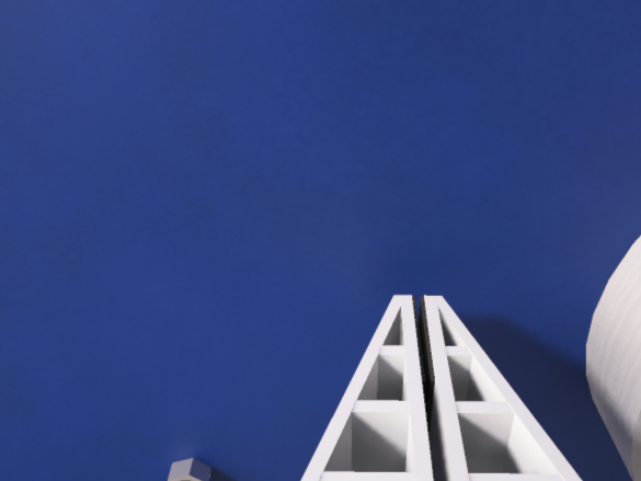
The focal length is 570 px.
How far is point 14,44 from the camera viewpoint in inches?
3.67

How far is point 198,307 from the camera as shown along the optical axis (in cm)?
12.0

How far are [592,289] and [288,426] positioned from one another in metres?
0.076

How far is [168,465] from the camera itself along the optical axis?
0.146m

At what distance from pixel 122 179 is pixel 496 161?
0.067 metres

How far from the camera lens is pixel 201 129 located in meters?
0.099

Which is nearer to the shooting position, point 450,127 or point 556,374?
point 450,127

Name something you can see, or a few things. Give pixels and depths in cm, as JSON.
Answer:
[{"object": "nut", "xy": [190, 472], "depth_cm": 14.1}]

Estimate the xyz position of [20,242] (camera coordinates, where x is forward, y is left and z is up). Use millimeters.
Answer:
(112, 56, 0)

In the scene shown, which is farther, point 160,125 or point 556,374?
point 556,374

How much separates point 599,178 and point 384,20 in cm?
4.9

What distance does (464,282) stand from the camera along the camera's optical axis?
11.5 centimetres

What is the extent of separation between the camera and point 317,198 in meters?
0.106

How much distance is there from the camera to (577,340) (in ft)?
0.402

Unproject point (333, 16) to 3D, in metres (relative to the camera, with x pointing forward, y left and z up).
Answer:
(0.089, -0.002, 0.035)

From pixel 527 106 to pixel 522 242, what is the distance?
0.090 feet

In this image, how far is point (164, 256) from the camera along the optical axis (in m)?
0.113
